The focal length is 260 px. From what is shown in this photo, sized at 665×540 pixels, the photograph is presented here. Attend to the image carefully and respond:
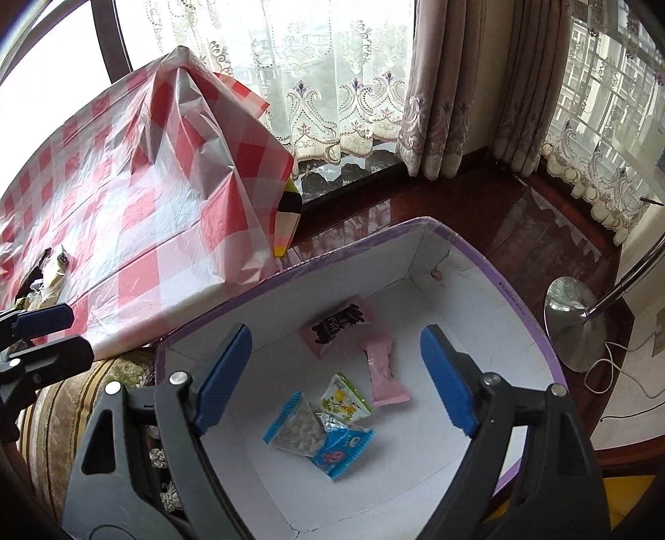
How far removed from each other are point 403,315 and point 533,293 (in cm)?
99.9

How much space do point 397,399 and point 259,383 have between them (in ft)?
0.516

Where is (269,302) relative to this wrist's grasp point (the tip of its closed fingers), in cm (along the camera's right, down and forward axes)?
(-6.4, 0.4, 9.9)

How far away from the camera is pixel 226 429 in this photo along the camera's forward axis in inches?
8.43

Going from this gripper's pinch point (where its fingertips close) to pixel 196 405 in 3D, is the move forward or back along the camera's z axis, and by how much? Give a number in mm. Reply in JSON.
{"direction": "back", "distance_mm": 68}

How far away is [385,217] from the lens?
1073mm

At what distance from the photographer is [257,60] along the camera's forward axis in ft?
1.749

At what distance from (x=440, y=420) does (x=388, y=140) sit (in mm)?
1128

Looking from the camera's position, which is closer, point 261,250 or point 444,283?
point 261,250

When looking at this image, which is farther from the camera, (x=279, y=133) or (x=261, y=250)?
(x=279, y=133)

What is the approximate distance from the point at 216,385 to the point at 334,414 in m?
0.190

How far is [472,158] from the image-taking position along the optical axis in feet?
4.005

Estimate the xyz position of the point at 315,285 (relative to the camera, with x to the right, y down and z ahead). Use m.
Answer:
(-0.021, 0.026, 0.246)

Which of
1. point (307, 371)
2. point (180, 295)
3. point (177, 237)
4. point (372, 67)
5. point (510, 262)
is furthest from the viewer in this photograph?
point (510, 262)

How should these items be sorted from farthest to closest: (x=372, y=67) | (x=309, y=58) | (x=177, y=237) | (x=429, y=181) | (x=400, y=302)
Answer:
(x=429, y=181), (x=372, y=67), (x=309, y=58), (x=400, y=302), (x=177, y=237)

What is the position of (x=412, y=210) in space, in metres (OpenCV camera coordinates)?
(0.341, -0.215, 1.110)

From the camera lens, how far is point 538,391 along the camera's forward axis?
5.9 cm

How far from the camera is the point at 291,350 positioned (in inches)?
11.29

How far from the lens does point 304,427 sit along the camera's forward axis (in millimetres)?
206

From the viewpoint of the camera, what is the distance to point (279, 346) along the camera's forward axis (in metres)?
0.290

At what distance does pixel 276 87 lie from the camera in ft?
2.087

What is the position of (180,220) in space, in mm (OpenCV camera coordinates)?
(-160, -39, 224)

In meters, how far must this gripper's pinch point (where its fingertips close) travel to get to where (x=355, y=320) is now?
0.159

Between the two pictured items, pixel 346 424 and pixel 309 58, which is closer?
pixel 346 424

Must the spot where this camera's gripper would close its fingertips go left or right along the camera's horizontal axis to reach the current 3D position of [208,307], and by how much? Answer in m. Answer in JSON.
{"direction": "left", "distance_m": 0.103}

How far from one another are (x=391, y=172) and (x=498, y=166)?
31.41 inches

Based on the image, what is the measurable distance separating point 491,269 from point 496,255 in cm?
98.6
